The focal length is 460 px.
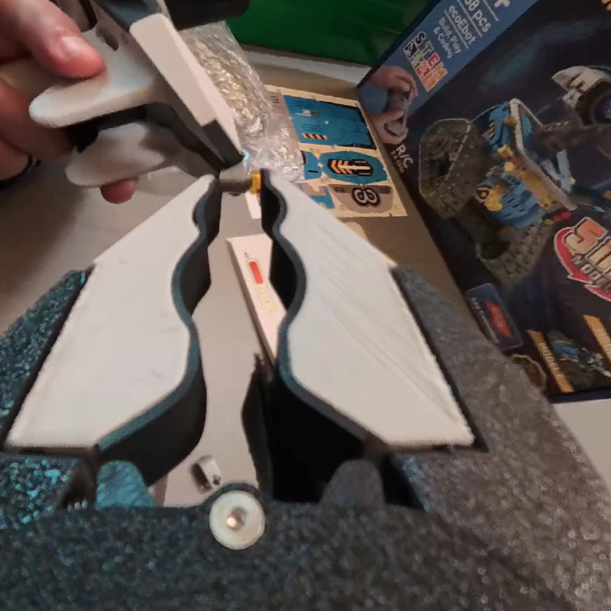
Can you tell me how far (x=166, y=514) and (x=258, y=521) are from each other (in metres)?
0.01

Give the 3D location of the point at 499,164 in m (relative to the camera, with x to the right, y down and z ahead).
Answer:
(0.148, -0.114, 0.366)

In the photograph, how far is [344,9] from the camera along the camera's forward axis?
37.1cm

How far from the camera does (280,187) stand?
0.393ft

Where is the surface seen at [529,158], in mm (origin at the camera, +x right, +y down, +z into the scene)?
(161, -112, 347)

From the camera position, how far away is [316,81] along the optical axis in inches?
16.51

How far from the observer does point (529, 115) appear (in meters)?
0.34

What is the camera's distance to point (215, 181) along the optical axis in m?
0.12

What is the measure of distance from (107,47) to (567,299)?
34.3 cm

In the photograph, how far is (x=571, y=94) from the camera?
313 millimetres

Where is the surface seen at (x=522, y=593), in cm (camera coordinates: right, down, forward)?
(2.1, 2.7, 5.5)

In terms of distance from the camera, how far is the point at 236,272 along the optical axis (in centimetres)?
29.9

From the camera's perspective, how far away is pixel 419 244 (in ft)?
1.37

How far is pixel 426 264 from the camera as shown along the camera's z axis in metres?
0.42
